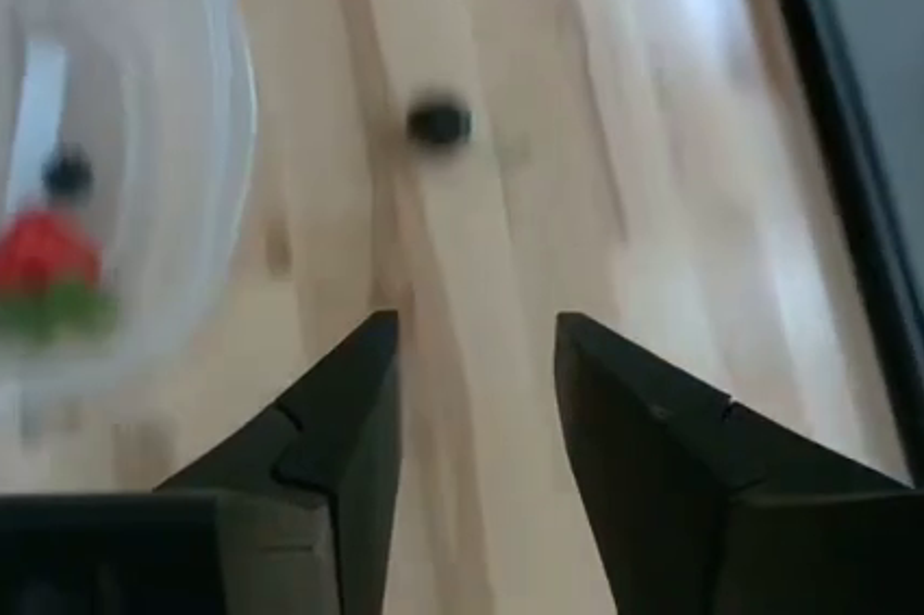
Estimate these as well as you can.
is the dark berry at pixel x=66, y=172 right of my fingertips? no
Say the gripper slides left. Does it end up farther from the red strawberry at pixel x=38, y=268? no
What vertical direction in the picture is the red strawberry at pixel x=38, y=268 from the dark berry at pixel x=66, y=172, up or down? down
